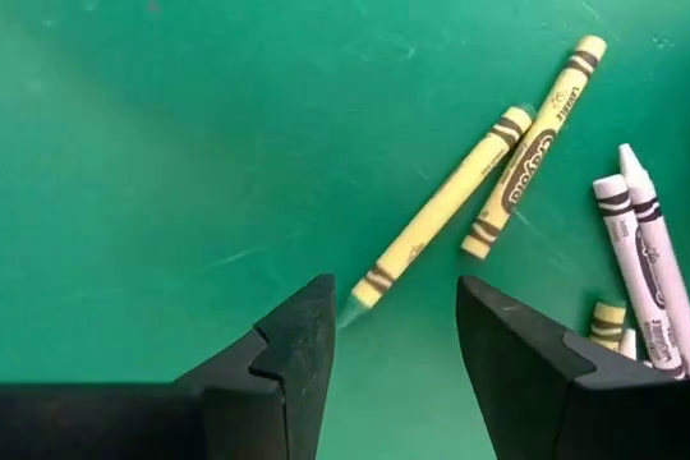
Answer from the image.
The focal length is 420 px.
From the tips of the fingers, how far is it to the yellow crayon located at (570, 83)?
1: 8.5 cm 2: 18.2 cm
1
I want to know the distance between the gripper fingertips and the yellow-green crayon located at (607, 314).
1: 2.1 cm 2: 7.3 cm 3: 3.9 cm
2
